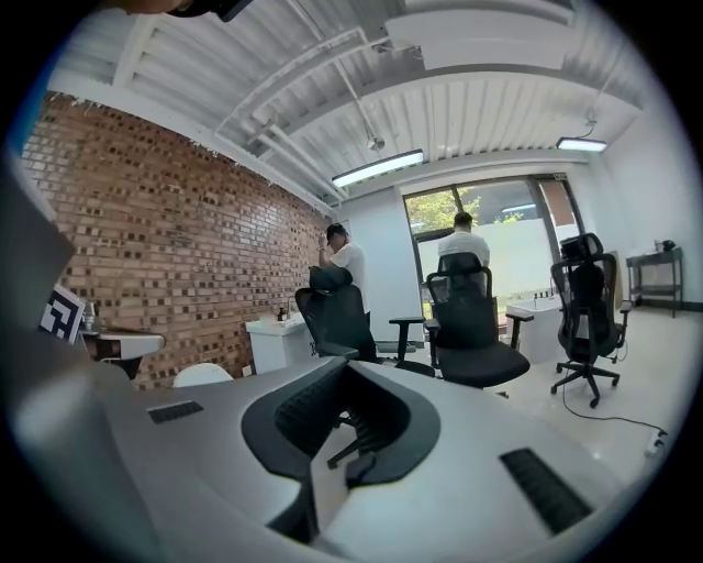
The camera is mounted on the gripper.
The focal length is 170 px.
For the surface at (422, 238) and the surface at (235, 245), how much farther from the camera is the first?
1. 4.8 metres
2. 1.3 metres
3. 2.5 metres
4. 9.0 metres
2
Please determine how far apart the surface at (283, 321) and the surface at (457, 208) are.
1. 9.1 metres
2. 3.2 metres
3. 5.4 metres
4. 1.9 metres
2
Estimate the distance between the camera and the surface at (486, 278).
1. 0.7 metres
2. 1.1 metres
2
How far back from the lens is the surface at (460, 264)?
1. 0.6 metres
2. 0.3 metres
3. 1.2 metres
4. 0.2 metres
3
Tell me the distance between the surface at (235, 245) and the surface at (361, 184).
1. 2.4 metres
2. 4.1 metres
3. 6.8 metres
1
